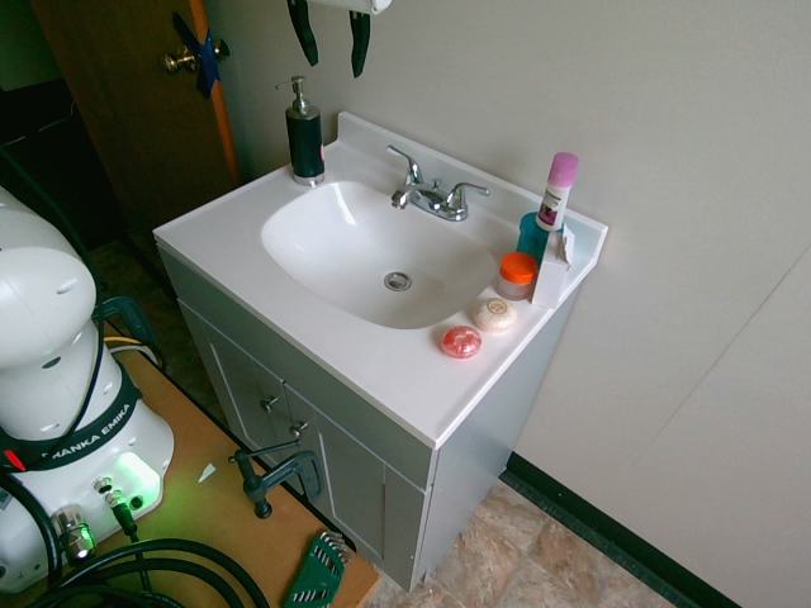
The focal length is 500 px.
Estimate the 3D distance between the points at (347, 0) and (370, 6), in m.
0.039
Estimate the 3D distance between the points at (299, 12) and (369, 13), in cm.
13.5
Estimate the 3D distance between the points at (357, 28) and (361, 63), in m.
0.064
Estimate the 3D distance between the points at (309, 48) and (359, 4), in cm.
13.8
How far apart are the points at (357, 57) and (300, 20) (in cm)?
10.9
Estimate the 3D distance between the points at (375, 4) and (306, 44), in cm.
16.7
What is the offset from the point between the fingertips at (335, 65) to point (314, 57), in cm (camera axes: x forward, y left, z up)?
0.7, 3.5, 1.6
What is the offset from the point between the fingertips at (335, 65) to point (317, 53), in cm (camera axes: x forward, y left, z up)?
1.0, 3.2, 2.4
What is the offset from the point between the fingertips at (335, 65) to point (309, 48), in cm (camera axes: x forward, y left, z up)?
-1.1, 4.0, 2.2
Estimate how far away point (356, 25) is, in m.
0.761
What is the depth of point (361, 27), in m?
0.766
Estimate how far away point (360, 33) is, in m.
0.771
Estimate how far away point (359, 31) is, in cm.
76.5
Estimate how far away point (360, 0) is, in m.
0.723
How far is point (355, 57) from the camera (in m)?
0.800
